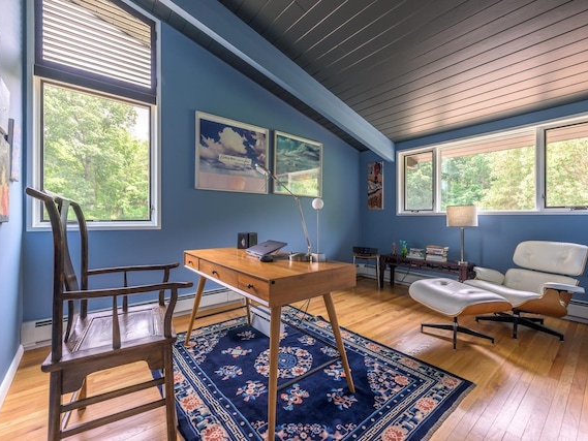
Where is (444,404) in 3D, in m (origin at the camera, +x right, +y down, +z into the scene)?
(0.87, 1.06, 1.48)

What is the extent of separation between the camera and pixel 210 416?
1453mm

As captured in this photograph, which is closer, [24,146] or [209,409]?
[209,409]

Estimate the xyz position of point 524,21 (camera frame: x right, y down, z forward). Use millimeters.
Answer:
(1672, -1444, 1826)

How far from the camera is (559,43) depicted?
76.1 inches

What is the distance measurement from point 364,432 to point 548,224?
3.05m

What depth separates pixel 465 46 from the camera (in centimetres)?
215

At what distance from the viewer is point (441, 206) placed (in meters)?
3.73

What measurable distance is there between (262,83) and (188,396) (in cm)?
341

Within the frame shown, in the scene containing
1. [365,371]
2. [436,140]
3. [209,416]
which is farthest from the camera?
[436,140]

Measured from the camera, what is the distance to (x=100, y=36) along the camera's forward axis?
8.62 ft

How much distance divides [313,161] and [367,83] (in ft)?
4.77

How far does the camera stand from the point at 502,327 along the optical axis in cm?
250

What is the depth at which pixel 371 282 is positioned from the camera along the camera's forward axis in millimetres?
4255

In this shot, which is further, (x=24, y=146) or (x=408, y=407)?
(x=24, y=146)

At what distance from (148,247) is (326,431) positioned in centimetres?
233

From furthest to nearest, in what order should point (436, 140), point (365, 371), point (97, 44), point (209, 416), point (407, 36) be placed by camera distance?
point (436, 140), point (97, 44), point (407, 36), point (365, 371), point (209, 416)

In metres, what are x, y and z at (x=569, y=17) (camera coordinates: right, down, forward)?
(1.93, -1.42, 1.74)

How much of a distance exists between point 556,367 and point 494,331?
2.03 ft

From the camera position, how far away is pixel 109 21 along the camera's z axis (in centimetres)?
267

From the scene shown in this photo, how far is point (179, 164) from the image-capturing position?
2961 millimetres

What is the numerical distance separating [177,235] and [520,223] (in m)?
3.92

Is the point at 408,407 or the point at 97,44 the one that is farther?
the point at 97,44
